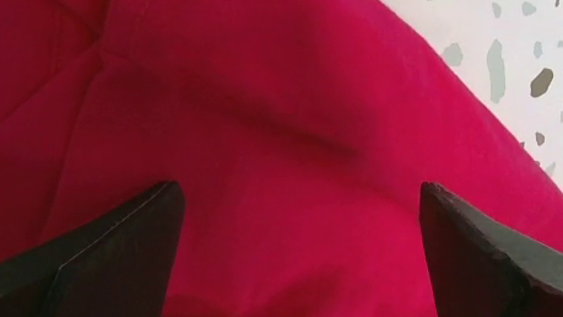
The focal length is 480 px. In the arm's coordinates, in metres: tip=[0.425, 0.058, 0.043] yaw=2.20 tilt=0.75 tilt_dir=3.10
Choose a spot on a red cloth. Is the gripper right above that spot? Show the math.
Red cloth: pixel (269, 182)
Spot straight below the gripper: (268, 166)
Gap right in the image ≈ 0.000 m
Gap up in the image ≈ -0.006 m
Image right, in the arm's axes = (cos(yaw), sin(yaw)) = (cos(2.20), sin(2.20)) = (-0.589, 0.808)
Image up, in the arm's axes = (-sin(yaw), cos(yaw)) = (-0.808, -0.589)
Move = gap right * image right + gap up * image up = 0.000 * (-0.589, 0.808) + (-0.006) * (-0.808, -0.589) = (0.005, 0.004) m
Goal = tip + move = (0.425, 0.058) + (0.005, 0.004) = (0.430, 0.062) m
Distance to move = sqrt(0.005^2 + 0.004^2) = 0.006 m
Lined up (within 0.02 m)? 0.006 < 0.02, so yes
